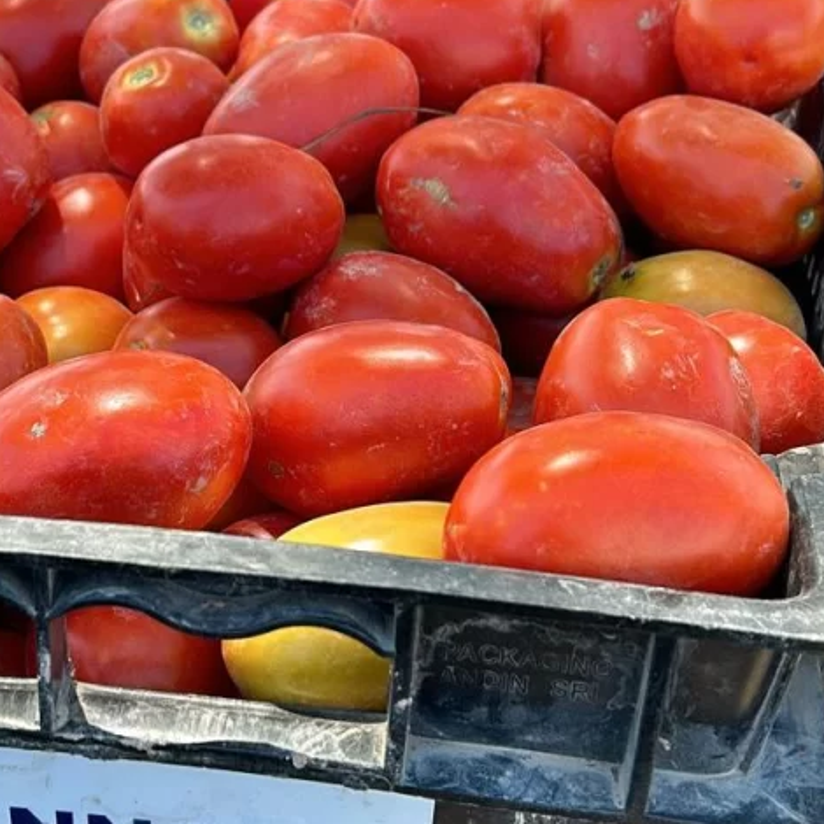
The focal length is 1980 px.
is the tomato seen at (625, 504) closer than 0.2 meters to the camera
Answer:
no
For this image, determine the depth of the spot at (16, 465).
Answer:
Estimated at 50.0 centimeters.
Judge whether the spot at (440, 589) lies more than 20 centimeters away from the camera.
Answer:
yes
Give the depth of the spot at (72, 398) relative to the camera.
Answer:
About 50.9 centimeters.
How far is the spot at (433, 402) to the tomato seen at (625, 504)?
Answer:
I'd say 8.4 centimeters.
